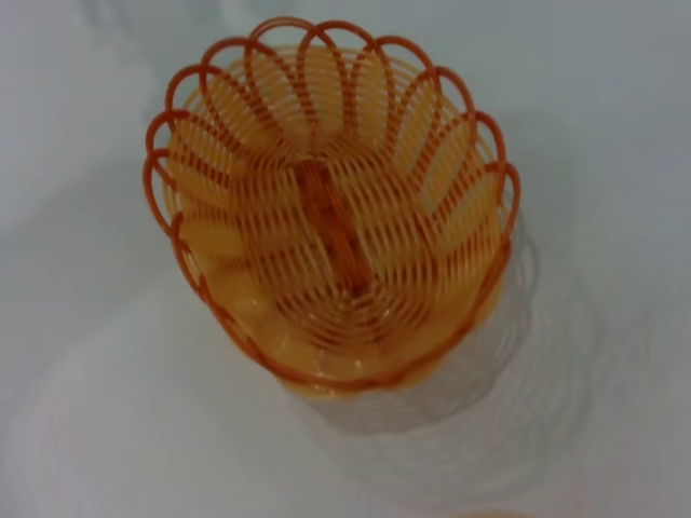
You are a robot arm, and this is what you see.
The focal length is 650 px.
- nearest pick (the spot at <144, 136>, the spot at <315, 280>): spot at <315, 280>
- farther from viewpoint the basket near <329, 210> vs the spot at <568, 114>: spot at <568, 114>
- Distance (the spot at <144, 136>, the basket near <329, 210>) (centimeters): 12.7
